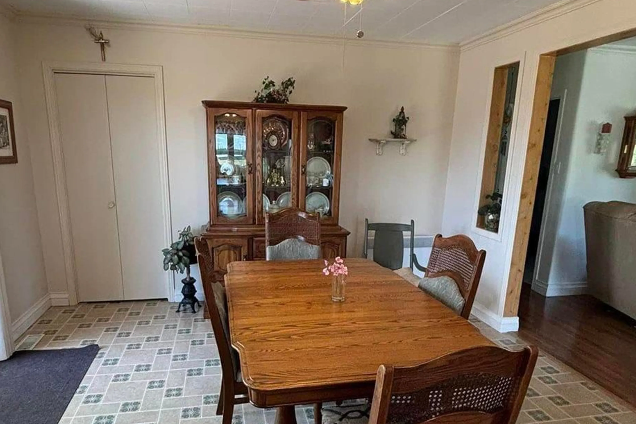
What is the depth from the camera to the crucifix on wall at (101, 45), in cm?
355.1
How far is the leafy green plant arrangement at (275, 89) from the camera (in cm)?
375.4
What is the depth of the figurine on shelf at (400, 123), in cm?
418.0
